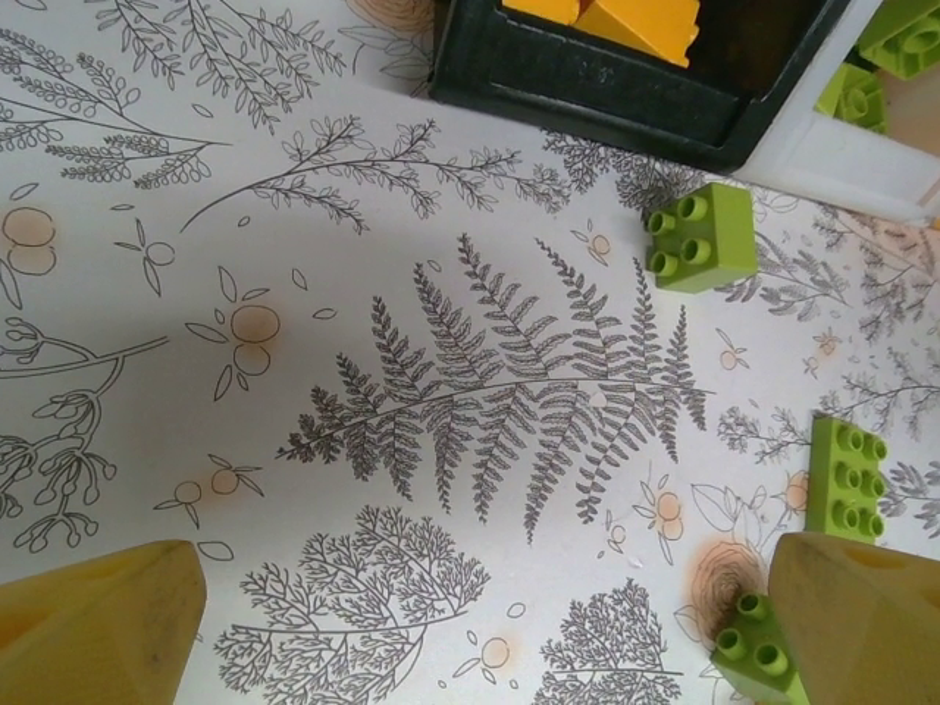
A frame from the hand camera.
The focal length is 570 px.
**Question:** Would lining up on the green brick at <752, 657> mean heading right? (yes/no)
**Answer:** yes

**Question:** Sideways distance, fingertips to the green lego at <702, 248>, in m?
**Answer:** 0.08 m right

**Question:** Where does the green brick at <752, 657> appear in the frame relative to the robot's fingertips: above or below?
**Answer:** below

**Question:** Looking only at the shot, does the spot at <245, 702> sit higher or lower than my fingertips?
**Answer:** lower

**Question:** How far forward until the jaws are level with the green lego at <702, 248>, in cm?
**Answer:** roughly 12 cm

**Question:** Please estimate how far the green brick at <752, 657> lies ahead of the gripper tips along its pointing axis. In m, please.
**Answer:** roughly 0.06 m

